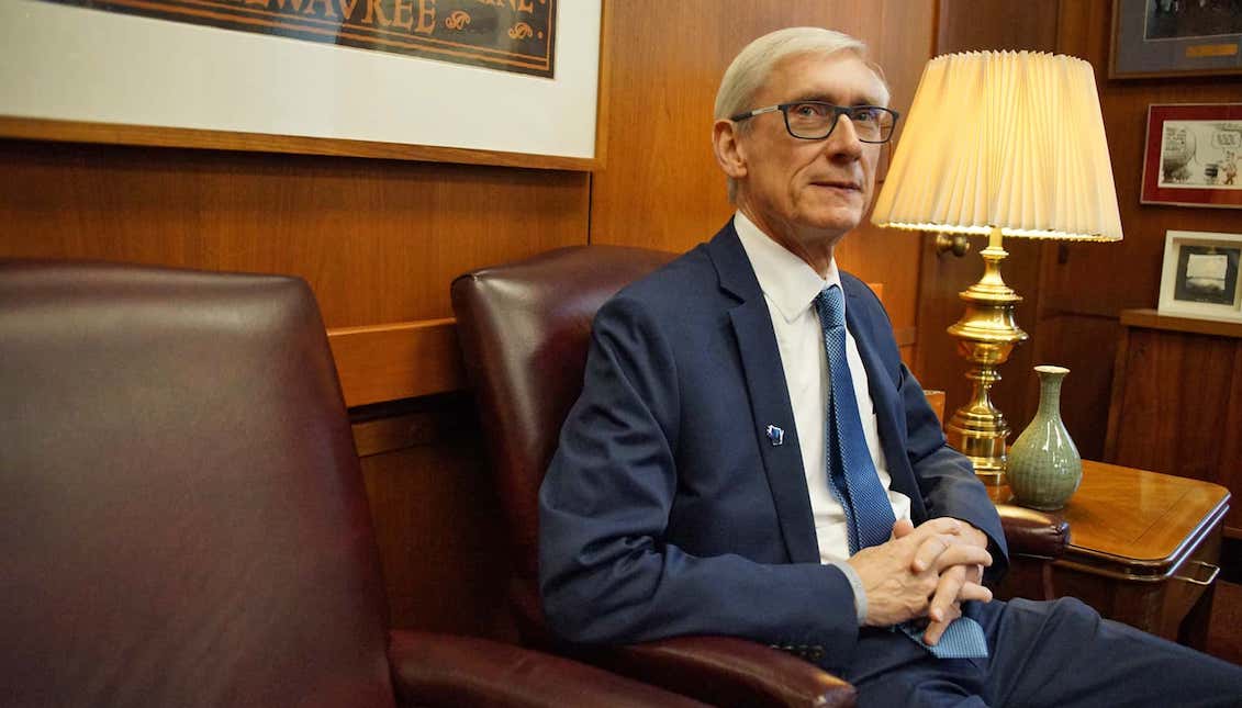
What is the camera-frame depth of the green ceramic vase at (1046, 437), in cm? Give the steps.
Edge pixels: (1046, 365), (1045, 512)
True size across the line of sight ≈ 30.3 cm
Apparent size = √((1046 - 1045)² + (512 - 365)²) = 147 px
Focal length ≈ 1020 px
Distance from the camera = focal length × true size / apparent size = 1020 × 30.3 / 147 = 210.2 cm
